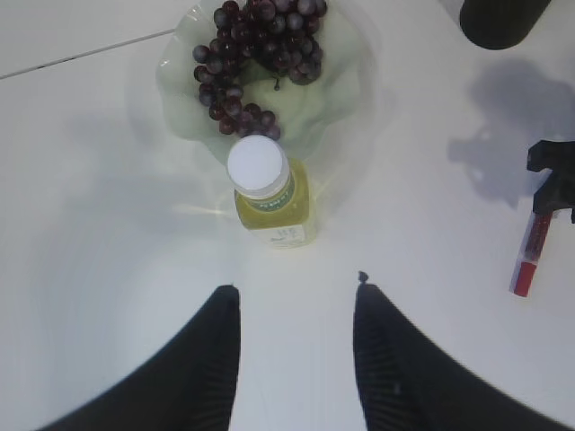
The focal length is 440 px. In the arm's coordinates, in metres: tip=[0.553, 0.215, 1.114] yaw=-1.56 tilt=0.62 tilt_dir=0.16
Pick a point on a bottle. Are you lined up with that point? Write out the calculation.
Bottle: pixel (274, 201)
Going straight down, the gripper lands at: (325, 314)
Offset right in the picture ≈ -0.032 m
Offset up in the picture ≈ 0.078 m
Picture right, in the arm's axes = (cos(yaw), sin(yaw)) = (cos(-1.56), sin(-1.56)) = (0.011, -1.000)
Picture up, in the arm's axes = (-sin(yaw), cos(yaw)) = (1.000, 0.011)
Move = offset right · picture right + offset up · picture up = -0.032 · (0.011, -1.000) + 0.078 · (1.000, 0.011) = (0.078, 0.033) m
New position = tip + move = (0.553, 0.215) + (0.078, 0.033) = (0.631, 0.248) m
Length of the move = √(0.078² + 0.033²) = 0.085 m
Lined up (within 0.02 m)? 0.085 ≥ 0.02, so no
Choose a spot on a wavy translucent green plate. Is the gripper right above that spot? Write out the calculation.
Wavy translucent green plate: pixel (304, 108)
Going straight down, the gripper lands at: (325, 314)
Offset right in the picture ≈ -0.023 m
Offset up in the picture ≈ 0.231 m
Picture right, in the arm's axes = (cos(yaw), sin(yaw)) = (cos(-1.56), sin(-1.56)) = (0.011, -1.000)
Picture up, in the arm's axes = (-sin(yaw), cos(yaw)) = (1.000, 0.011)
Move = offset right · picture right + offset up · picture up = -0.023 · (0.011, -1.000) + 0.231 · (1.000, 0.011) = (0.231, 0.026) m
New position = tip + move = (0.553, 0.215) + (0.231, 0.026) = (0.784, 0.241) m
Length of the move = √(0.231² + 0.026²) = 0.232 m
Lined up (within 0.02 m)? 0.232 ≥ 0.02, so no
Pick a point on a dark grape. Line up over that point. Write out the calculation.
Dark grape: pixel (294, 22)
Going straight down, the gripper lands at: (325, 314)
Offset right in the picture ≈ -0.028 m
Offset up in the picture ≈ 0.294 m
Picture right, in the arm's axes = (cos(yaw), sin(yaw)) = (cos(-1.56), sin(-1.56)) = (0.011, -1.000)
Picture up, in the arm's axes = (-sin(yaw), cos(yaw)) = (1.000, 0.011)
Move = offset right · picture right + offset up · picture up = -0.028 · (0.011, -1.000) + 0.294 · (1.000, 0.011) = (0.294, 0.031) m
New position = tip + move = (0.553, 0.215) + (0.294, 0.031) = (0.847, 0.246) m
Length of the move = √(0.294² + 0.031²) = 0.296 m
Lined up before the move (within 0.02 m)? 0.296 ≥ 0.02, so no
